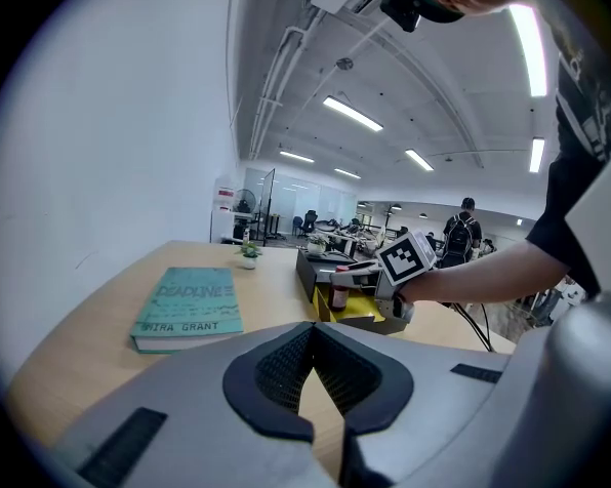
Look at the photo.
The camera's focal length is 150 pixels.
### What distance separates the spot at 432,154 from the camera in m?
3.58 metres.

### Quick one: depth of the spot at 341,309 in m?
0.34 metres.

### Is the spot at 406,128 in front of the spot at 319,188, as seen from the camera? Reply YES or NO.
YES.

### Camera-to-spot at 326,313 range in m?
0.30 metres.

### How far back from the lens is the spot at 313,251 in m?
0.54 metres.

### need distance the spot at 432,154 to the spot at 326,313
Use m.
5.90 metres.

